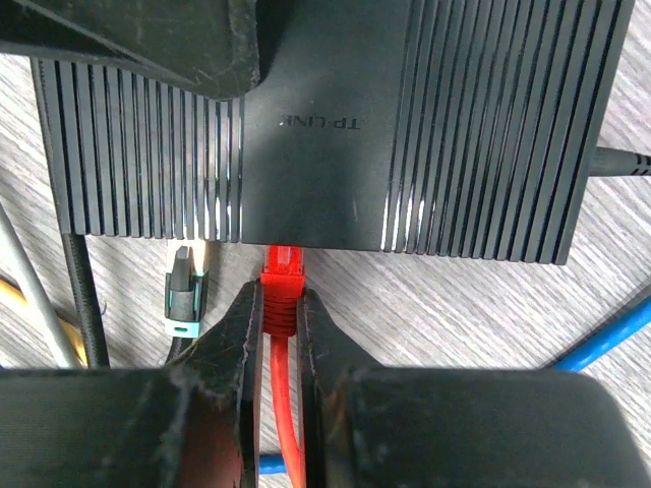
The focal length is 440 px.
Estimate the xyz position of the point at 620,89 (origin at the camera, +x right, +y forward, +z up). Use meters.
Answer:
(0.089, 0.140, 0.047)

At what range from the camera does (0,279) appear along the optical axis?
0.480 feet

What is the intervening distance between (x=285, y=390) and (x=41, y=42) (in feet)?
0.35

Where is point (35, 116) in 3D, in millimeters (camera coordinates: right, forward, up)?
(-93, 134, 41)

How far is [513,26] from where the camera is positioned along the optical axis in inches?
4.26

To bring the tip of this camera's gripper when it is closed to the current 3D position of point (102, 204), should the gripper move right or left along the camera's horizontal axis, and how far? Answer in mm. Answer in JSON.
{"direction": "left", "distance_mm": 46}

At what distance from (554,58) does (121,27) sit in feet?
0.32

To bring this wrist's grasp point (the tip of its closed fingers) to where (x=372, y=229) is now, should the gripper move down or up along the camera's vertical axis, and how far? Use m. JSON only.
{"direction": "up", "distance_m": 0.021}

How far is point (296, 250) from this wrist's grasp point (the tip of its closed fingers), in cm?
2.3

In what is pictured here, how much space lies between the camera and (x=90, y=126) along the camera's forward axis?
4.30 inches

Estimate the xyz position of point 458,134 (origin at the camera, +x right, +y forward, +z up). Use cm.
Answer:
(3.3, 11.4, 2.8)

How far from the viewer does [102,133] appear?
4.33 inches

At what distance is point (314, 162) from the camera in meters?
0.12

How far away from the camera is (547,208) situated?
0.12 metres

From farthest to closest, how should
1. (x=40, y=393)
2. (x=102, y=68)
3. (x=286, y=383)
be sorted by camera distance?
1. (x=286, y=383)
2. (x=102, y=68)
3. (x=40, y=393)

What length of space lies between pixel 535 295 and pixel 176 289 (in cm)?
11.9

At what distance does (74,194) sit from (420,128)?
93mm

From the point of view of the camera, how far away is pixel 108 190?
0.11 meters

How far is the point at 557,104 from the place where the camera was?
0.11m

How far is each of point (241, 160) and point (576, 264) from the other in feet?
0.38

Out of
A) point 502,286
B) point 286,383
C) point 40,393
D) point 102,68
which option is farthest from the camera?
point 502,286

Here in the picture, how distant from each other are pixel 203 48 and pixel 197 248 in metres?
0.07

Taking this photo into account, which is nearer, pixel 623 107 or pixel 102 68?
pixel 102 68

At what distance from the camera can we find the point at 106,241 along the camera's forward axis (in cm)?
14.4

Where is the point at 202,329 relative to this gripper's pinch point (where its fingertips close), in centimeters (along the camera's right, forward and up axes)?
(-2.9, 0.4, -1.3)

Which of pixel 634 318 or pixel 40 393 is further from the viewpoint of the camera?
pixel 634 318

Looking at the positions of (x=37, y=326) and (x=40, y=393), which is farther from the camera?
(x=37, y=326)
